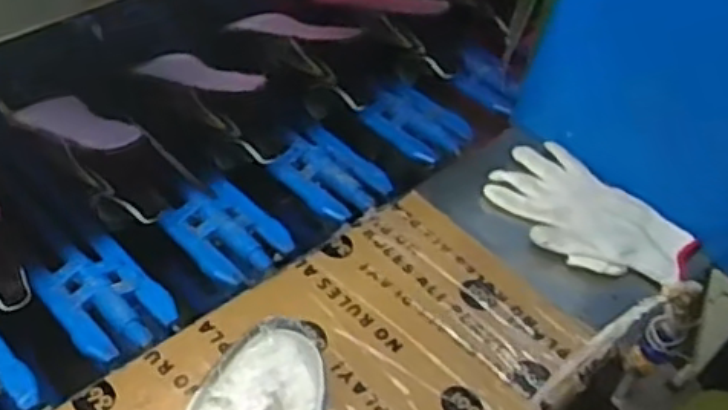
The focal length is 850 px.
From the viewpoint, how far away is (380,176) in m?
0.905

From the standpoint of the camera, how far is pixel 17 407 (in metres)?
0.660

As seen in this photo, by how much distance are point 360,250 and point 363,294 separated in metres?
0.050

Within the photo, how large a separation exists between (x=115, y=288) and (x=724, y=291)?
0.579 metres

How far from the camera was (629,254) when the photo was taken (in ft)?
2.707

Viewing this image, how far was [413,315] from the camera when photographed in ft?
2.475

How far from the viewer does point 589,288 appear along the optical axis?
0.822 m

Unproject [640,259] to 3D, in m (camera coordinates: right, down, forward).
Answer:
(0.247, 0.049, 0.828)

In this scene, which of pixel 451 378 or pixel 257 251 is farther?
pixel 257 251

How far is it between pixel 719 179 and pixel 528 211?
0.316m

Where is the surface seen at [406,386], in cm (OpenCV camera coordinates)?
(3.2, 14.6, 70.5)

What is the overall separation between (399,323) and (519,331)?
102 mm

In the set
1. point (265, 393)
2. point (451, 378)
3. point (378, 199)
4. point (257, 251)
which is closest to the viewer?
point (265, 393)

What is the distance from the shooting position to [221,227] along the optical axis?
82.6 centimetres

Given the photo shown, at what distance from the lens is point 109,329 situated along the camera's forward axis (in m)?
0.728

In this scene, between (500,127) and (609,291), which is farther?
(500,127)

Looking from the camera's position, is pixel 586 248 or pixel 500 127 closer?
pixel 586 248

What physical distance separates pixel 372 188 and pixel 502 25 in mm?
306

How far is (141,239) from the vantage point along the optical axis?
1.039 meters

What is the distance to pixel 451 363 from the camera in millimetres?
730

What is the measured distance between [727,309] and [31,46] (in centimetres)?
75.7

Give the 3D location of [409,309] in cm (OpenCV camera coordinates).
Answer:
(3.7, 9.0, 75.7)

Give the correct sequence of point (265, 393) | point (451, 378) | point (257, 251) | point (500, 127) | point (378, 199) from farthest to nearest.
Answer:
point (500, 127), point (378, 199), point (257, 251), point (451, 378), point (265, 393)
